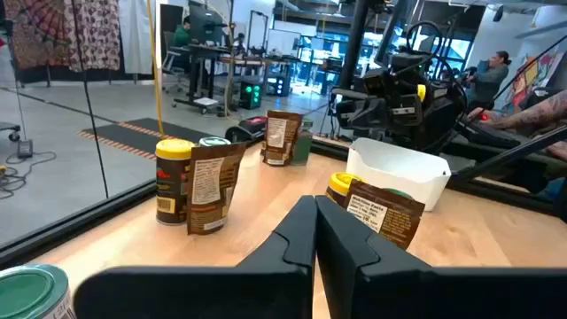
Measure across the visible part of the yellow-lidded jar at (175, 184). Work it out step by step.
Real span ≈ 11.3 cm
Edge pixels: (175, 139), (175, 224)
Span in the image = 224 − 139 = 85 px
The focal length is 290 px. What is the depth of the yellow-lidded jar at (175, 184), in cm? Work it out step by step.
Distance = focal length × real span / span in the image = 290 × 11.3 / 85 = 38.6 cm
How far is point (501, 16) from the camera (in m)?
4.621
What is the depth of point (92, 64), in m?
4.431
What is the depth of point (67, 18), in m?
3.994
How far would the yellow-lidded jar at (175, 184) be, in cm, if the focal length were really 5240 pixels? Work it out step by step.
Distance = focal length × real span / span in the image = 5240 × 11.3 / 85 = 696.6 cm
